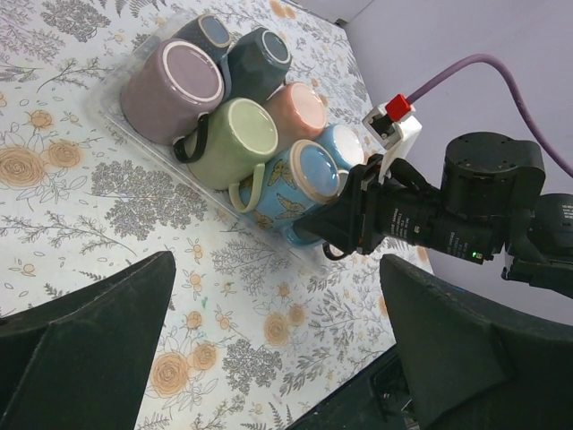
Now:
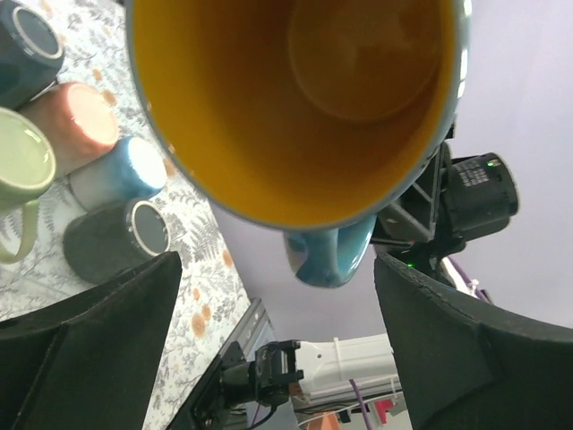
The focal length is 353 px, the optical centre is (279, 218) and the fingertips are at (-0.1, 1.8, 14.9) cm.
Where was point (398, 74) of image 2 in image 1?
out of view
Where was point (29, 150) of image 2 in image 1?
[263, 127]
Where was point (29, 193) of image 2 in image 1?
[260, 157]
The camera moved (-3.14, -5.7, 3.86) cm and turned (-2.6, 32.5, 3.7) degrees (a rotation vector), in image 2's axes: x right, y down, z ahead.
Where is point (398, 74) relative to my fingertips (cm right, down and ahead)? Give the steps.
In image 1: out of view, so can't triangulate
Depth ≈ 14.2 cm
Right of the camera = (x - centre x) * depth / focal length = (398 - 279) * 14.2 / 353 = 4.8 cm
Down from the camera = (y - centre y) * depth / focal length = (74 - 218) * 14.2 / 353 = -5.8 cm
From the fingertips = (right, down, depth) - fingertips = (4.8, -5.8, 14.2) - (-0.1, 1.8, 14.9) = (4.9, -7.6, -0.7) cm
Between the fingers? no
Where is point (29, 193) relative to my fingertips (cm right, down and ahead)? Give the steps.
In image 1: (260, 157)
Lens distortion: small
Corrected for the turn = (260, 157) rotated by (2.6, -32.5, -3.7) degrees = (19, 133)
Shift in y = 133 - 193 = -60 px
Pixels from centre = 133 - 218 = -85 px
Depth = (focal length * move down - pixels from centre * move ahead) / shift = (353 * (-5.7) - (-85) * 3.86) / (-60) = (-2012.1 - (-328.1)) / (-60) = -1684 / (-60) = 28.1 cm
Right of the camera ≈ -20.2 cm
Down from the camera ≈ -2.0 cm
From the fingertips = (right, down, depth) - fingertips = (-20.2, -2.0, 28.1) - (-0.1, 1.8, 14.9) = (-20.1, -3.8, 13.2) cm
Between the fingers? no
